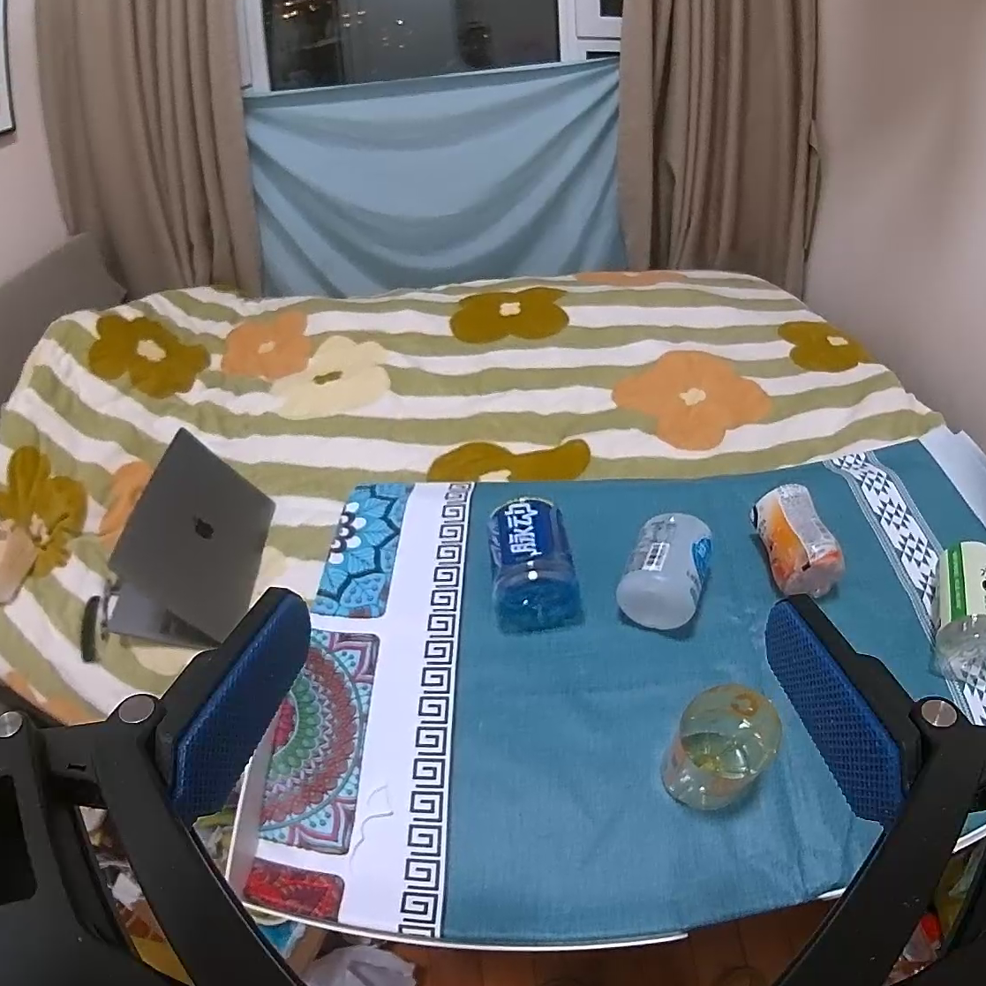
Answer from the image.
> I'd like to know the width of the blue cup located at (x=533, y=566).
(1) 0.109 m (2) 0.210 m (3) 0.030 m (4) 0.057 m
4
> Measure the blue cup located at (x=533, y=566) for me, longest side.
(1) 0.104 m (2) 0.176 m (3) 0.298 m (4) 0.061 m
1
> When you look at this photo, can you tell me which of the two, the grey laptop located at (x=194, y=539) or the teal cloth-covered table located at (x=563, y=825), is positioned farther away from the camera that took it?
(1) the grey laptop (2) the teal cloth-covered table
1
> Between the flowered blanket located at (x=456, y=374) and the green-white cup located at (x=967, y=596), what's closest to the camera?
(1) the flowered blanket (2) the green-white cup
2
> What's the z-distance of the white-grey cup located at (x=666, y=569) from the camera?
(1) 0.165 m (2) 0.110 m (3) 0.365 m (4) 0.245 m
3
